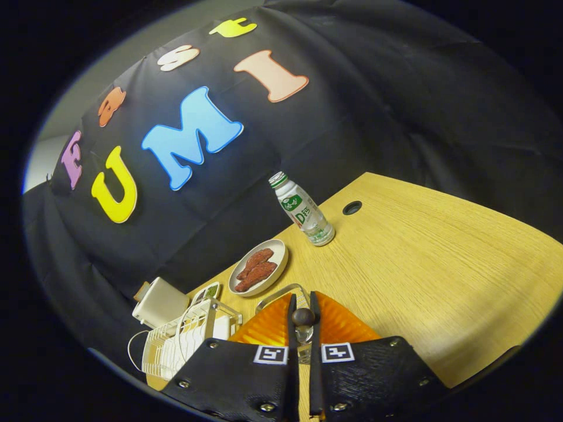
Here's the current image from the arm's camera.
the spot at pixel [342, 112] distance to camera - 55.8cm.
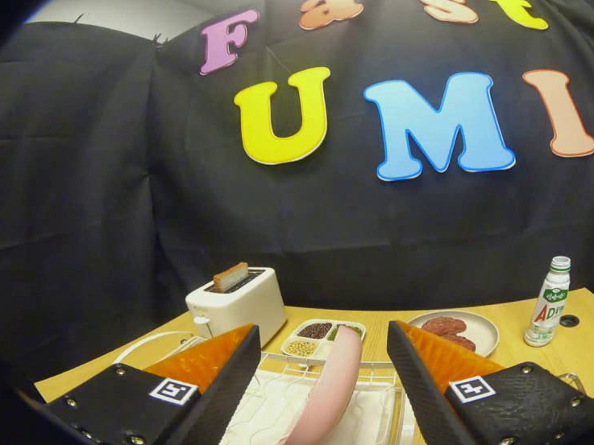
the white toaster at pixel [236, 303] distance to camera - 46.8cm.
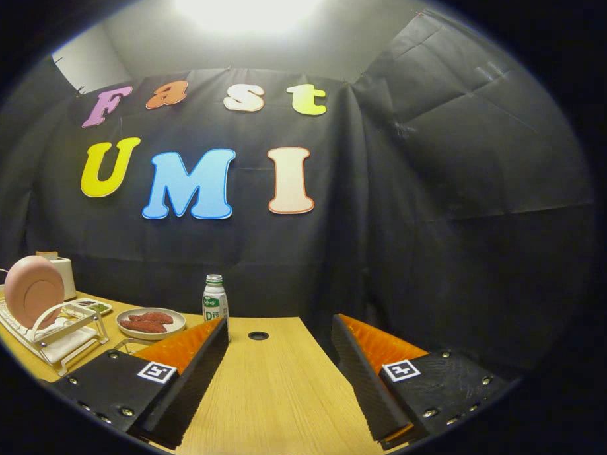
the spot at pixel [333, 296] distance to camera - 74.0cm.
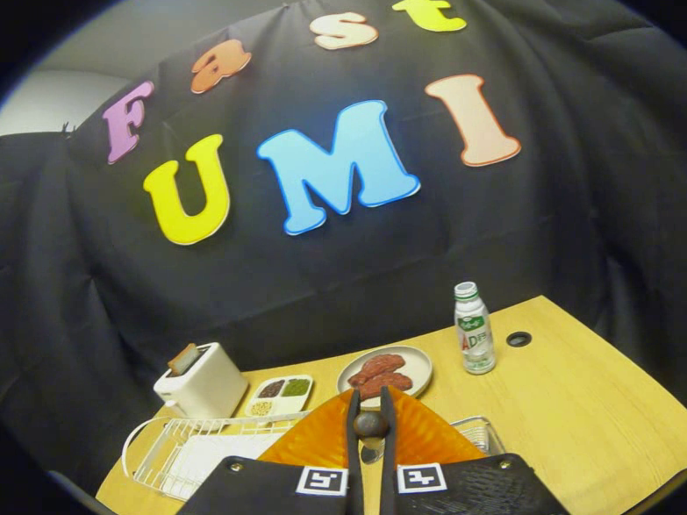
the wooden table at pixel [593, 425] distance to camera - 20.6cm.
